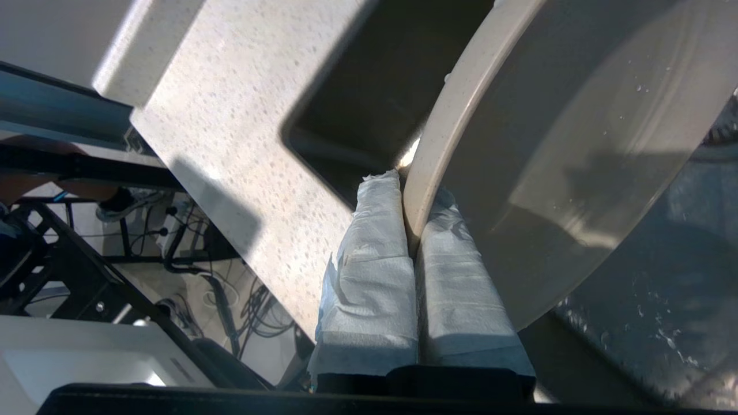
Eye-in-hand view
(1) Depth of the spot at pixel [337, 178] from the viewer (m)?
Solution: 0.336 m
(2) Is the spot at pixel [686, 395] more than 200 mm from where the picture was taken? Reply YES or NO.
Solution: YES
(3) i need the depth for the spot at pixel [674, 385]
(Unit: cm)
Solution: 36.9 cm
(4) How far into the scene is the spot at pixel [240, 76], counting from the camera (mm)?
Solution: 333 mm
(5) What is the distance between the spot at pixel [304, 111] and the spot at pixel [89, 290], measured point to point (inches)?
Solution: 16.3 in
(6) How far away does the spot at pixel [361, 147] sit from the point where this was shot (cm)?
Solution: 42.3 cm
